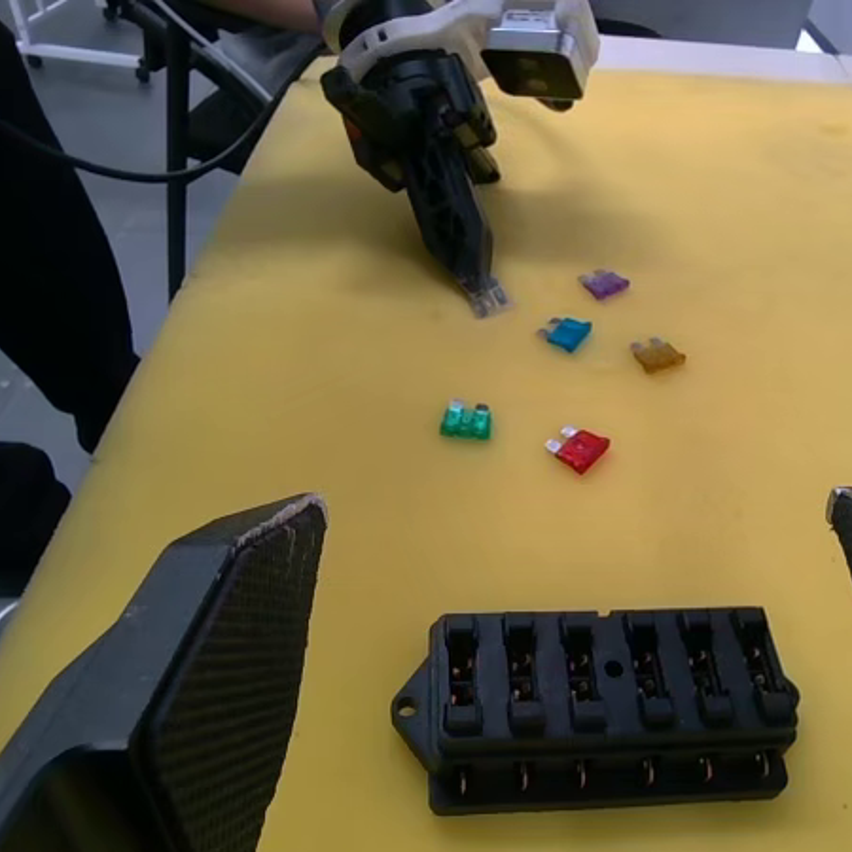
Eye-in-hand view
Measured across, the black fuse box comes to 0.047 meters.
